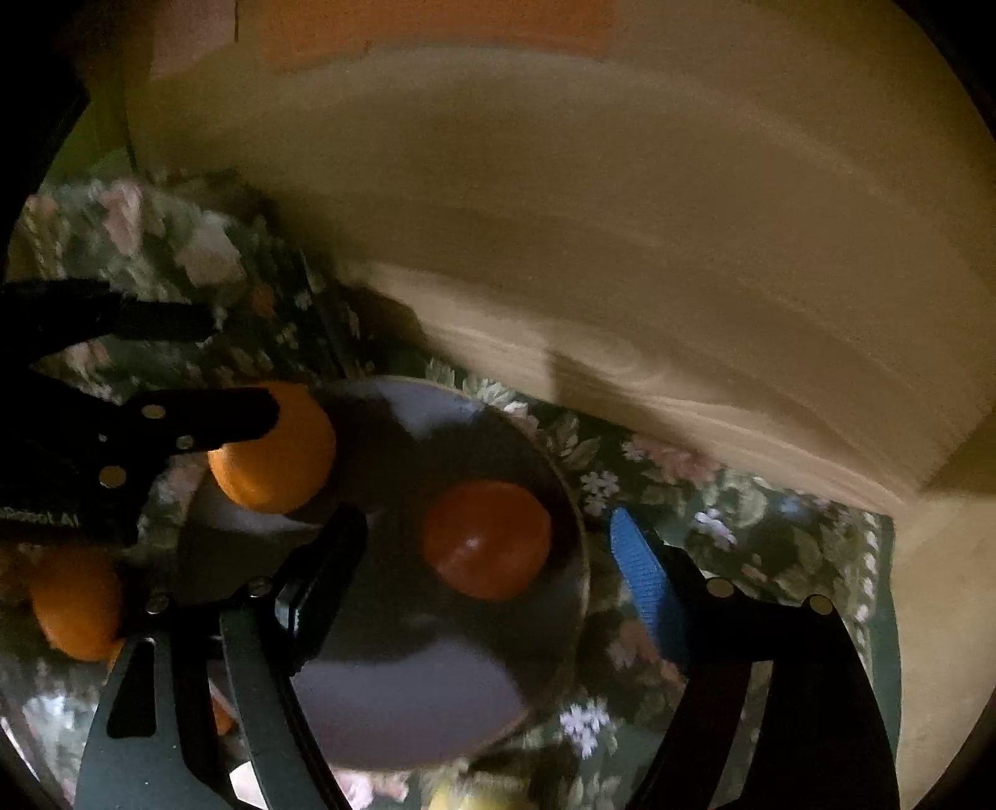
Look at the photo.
The horizontal direction the red round fruit at (486, 539) must move in the image to reach the orange at (274, 449) is left.
Toward the red round fruit at (486, 539), the plate at (405, 686) must move in the image in this vertical direction: up.
the on-screen vertical direction for getting the plate at (405, 686) to the orange at (274, 449) is up
